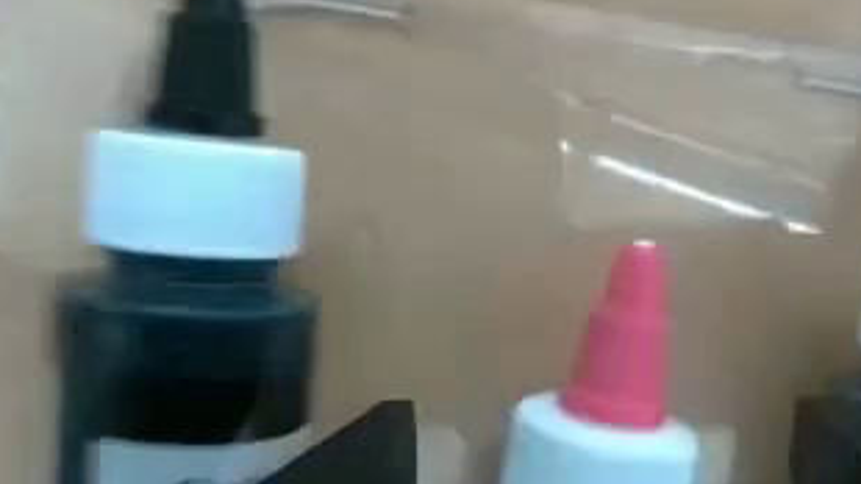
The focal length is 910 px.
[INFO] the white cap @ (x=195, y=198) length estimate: 2.8 centimeters
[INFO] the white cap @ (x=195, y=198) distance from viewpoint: 11.4 centimeters
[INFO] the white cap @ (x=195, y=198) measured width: 1.5 centimeters
